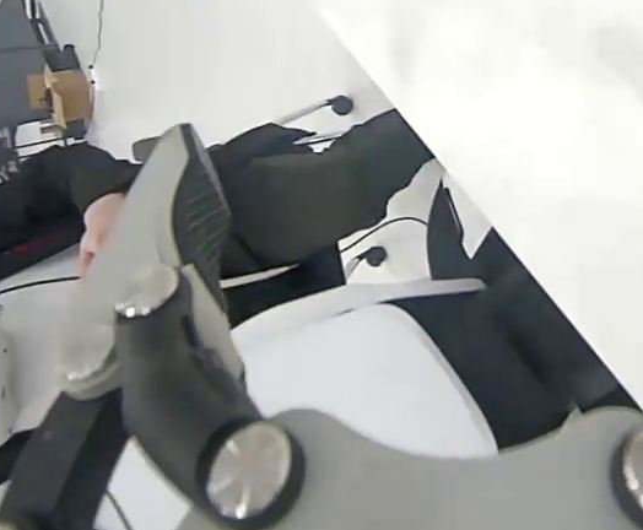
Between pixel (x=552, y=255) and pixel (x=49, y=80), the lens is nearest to pixel (x=552, y=255).
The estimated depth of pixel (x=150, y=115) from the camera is 137.1 in.
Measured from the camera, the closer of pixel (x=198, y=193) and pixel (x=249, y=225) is pixel (x=198, y=193).
